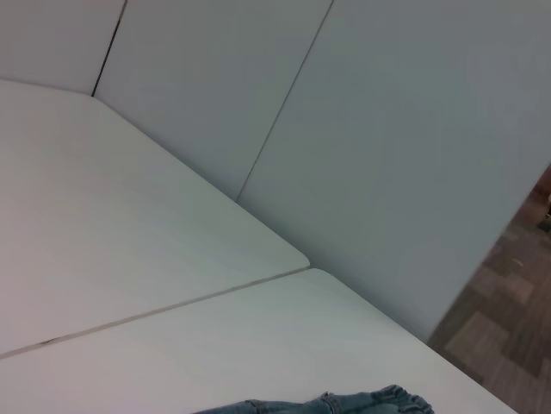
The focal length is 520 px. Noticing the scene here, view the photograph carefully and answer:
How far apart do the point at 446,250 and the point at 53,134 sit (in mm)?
596

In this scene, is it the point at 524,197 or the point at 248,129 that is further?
the point at 248,129

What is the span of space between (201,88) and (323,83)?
0.750 ft

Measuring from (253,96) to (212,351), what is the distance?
1.578 ft

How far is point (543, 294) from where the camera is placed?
3.402 m

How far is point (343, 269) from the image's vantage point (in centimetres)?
79.9

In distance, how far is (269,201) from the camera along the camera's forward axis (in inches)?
33.72

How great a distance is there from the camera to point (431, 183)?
725 millimetres

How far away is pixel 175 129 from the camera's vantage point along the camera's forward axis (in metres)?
0.941

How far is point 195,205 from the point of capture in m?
0.786

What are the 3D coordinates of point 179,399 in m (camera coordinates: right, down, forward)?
(-0.071, 0.150, 0.416)

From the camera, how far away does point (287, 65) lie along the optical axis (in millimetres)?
812

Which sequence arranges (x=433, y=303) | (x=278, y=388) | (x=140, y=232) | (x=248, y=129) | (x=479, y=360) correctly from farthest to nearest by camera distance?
(x=479, y=360)
(x=248, y=129)
(x=433, y=303)
(x=140, y=232)
(x=278, y=388)

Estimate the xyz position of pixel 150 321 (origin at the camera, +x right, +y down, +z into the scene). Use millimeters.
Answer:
(-111, 104, 489)

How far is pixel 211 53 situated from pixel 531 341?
2368 millimetres

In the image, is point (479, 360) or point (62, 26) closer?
point (62, 26)

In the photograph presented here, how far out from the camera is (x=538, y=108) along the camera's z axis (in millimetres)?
654

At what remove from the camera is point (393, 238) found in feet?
2.484

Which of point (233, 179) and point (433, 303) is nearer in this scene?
point (433, 303)

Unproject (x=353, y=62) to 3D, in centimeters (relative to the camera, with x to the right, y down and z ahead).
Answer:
(12.1, -21.3, 76.1)

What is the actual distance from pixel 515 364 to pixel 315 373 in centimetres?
206.3

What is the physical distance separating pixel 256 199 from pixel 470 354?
1.662 meters

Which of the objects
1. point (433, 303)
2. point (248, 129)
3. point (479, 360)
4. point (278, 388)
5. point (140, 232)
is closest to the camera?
point (278, 388)
